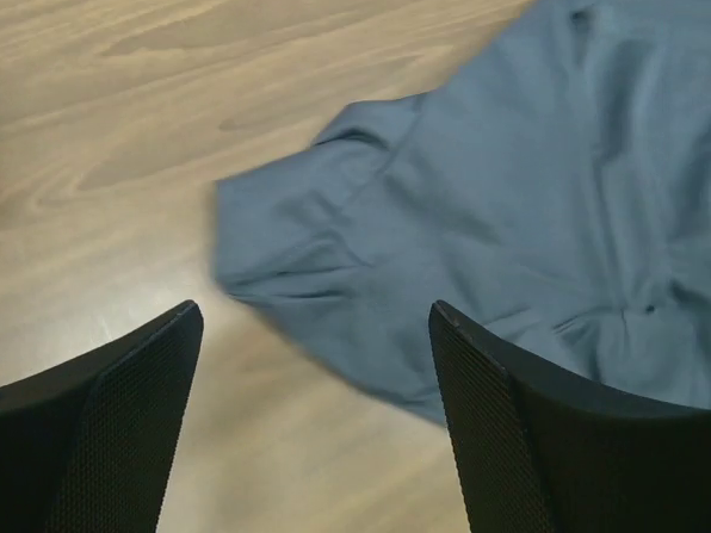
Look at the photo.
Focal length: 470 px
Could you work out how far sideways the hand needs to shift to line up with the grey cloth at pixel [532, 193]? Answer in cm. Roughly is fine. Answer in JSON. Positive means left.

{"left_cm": -16}

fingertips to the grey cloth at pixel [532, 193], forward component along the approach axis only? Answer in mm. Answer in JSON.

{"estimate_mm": 178}

